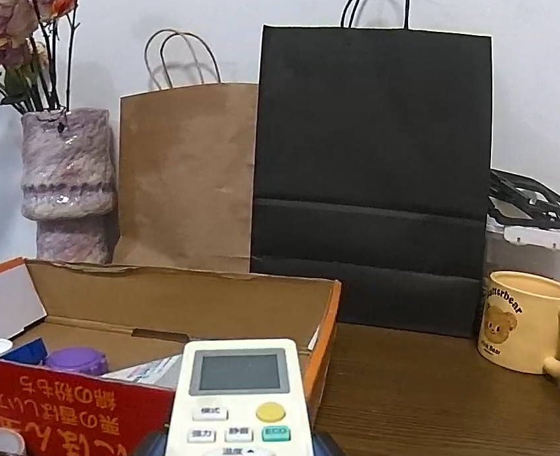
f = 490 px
Between the spot at pixel [446, 199] and the spot at pixel [436, 447], the more distant from the lens is the spot at pixel [446, 199].
In this photo, of the spot at pixel [370, 298] and the spot at pixel [114, 219], the one closer to the camera is the spot at pixel [370, 298].
The spot at pixel [417, 153] sits 49.6 centimetres from the camera.
In this image, the depth of the spot at pixel [479, 117] is roughly 47.4 centimetres.
The z-distance from the camera to the spot at pixel [91, 242] is 63.9 centimetres.
